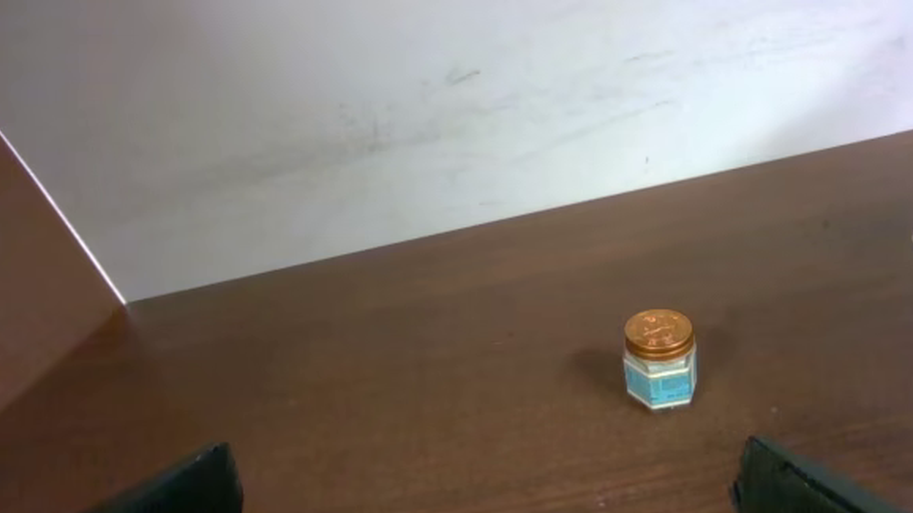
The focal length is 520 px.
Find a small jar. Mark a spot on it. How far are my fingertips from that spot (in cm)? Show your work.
Where the fingertips would meet: at (487, 467), depth ~ 9.5 cm
Small jar: at (661, 368), depth ~ 29.9 cm
Forward = object depth - fingertip depth = 29.9 - 9.5 = 20.4 cm
Right of the fingertips ~ 9.9 cm
Down from the fingertips ~ 1.5 cm
Distance = sqrt(forward**2 + right**2 + down**2) = sqrt(20.4**2 + 9.9**2 + 1.5**2) = 22.7 cm
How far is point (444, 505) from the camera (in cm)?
29.6
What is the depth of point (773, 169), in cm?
57.5
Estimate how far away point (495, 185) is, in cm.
61.1
